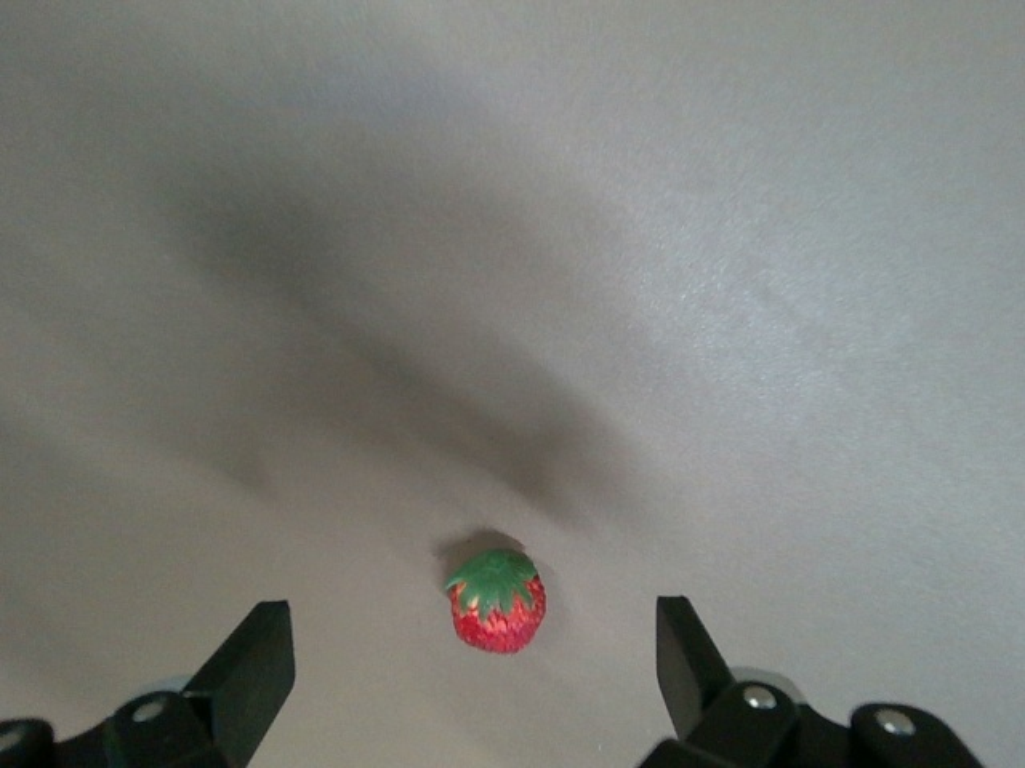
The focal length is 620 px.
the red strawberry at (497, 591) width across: 3.0 cm
